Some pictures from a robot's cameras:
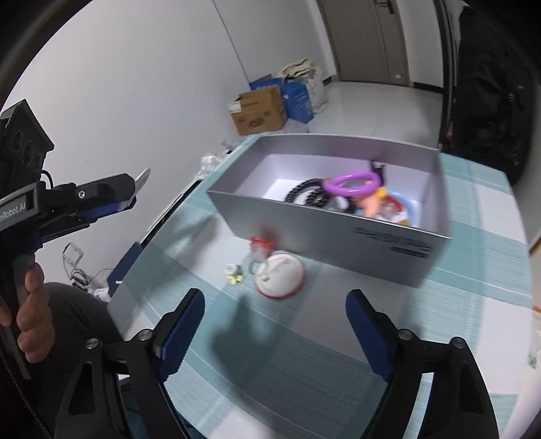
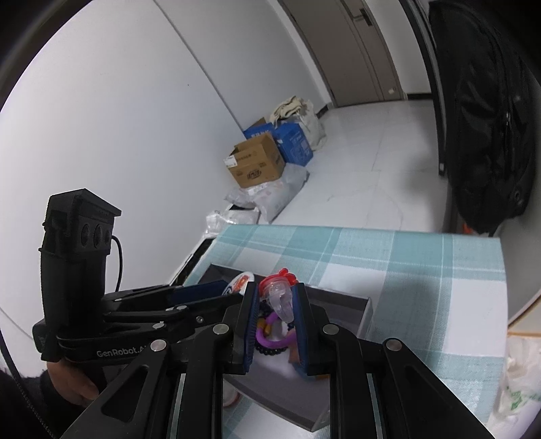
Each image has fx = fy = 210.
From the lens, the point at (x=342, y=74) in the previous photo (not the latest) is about 1766 millimeters away.
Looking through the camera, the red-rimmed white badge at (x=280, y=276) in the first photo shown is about 166 millimeters away.
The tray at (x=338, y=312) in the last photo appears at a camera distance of 157 millimeters.
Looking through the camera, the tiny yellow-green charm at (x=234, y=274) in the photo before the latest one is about 172 millimeters away.
